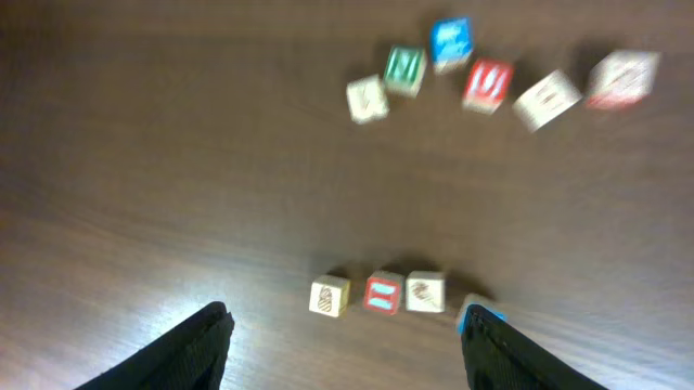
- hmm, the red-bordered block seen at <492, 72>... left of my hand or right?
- Right
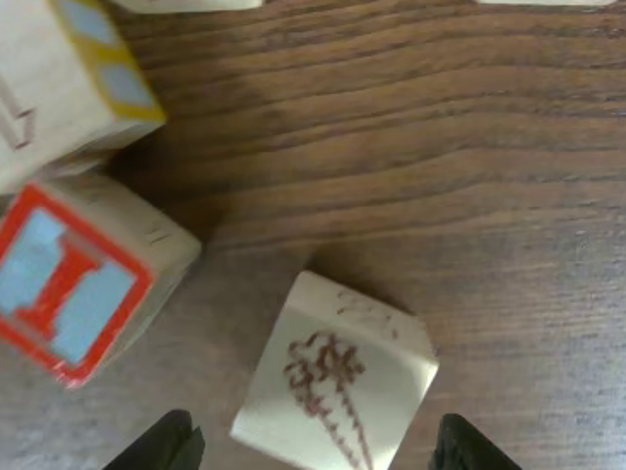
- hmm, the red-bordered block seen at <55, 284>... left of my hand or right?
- Left
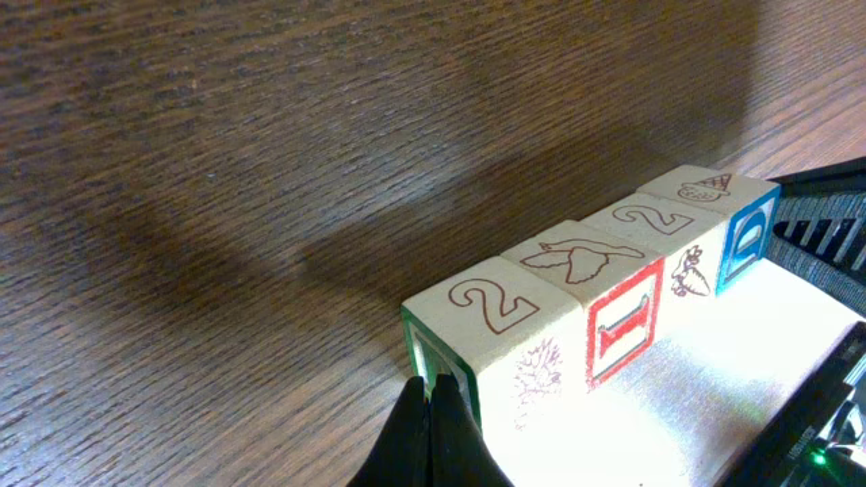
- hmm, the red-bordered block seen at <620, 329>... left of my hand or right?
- Right
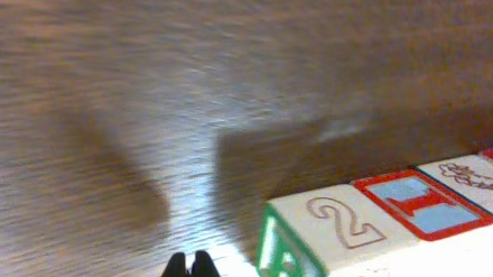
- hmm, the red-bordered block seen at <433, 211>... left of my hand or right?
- Right
